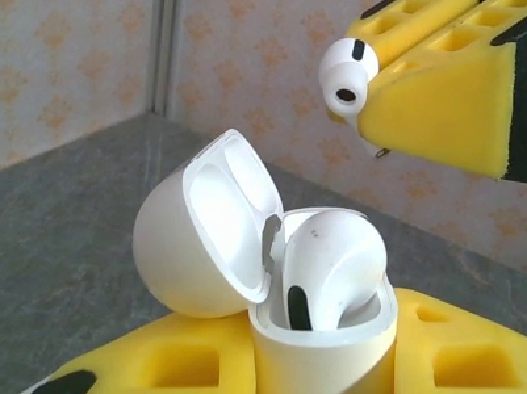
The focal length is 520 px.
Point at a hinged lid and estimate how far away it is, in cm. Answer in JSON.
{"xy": [200, 235], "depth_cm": 6.3}
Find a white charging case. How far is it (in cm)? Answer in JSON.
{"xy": [322, 363], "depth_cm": 6.4}
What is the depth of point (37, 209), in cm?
60.8
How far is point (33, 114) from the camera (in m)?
0.714
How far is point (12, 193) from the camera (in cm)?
62.3
